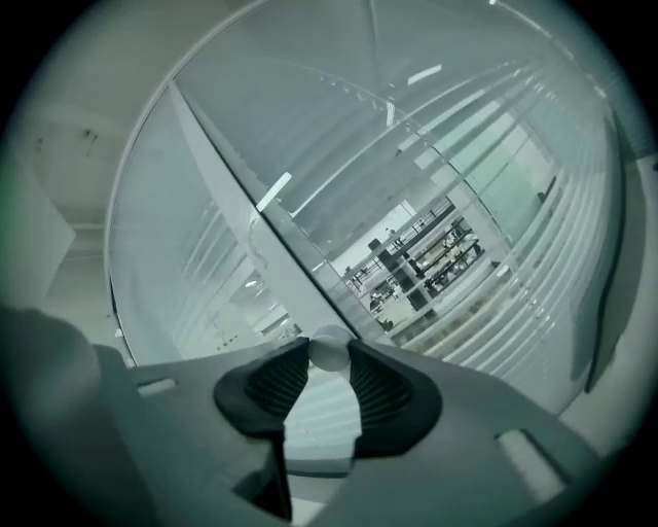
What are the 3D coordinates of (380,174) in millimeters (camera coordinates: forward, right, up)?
(123, 45, 78)

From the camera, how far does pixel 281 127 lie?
0.452 feet

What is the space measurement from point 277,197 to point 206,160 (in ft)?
0.389

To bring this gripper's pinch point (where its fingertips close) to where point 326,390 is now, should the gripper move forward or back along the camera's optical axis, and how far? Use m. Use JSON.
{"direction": "forward", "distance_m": 0.045}

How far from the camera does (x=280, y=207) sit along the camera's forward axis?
0.462 feet

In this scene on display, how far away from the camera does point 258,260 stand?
123 millimetres

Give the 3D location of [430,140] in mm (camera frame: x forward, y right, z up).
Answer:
(110, 95, 116)

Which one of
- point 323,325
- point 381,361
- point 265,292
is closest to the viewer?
point 381,361

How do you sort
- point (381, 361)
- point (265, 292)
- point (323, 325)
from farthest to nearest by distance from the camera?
point (265, 292)
point (323, 325)
point (381, 361)

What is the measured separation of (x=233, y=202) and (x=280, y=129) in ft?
0.327

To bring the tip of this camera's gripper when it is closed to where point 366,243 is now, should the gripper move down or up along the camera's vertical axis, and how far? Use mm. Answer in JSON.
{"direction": "up", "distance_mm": 69}

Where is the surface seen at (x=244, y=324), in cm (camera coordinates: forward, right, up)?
(17.4, -10.9, -7.9)

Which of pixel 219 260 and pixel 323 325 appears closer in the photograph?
pixel 323 325

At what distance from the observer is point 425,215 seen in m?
0.116

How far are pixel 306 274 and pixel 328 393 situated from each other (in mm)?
151

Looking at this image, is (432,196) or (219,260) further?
(219,260)

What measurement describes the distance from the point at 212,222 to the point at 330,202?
155 mm

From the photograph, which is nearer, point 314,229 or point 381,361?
point 381,361

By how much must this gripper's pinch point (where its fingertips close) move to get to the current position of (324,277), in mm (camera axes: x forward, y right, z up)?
(21, 2, 41)

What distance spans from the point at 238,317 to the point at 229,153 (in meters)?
0.204

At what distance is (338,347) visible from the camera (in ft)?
0.361

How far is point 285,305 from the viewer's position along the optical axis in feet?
0.388

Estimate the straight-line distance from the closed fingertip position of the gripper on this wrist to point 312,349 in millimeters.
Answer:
19

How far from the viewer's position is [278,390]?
6.5cm

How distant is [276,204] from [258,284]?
8.8 centimetres

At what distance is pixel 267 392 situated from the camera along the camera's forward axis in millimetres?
57

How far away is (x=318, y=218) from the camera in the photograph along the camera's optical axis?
138mm
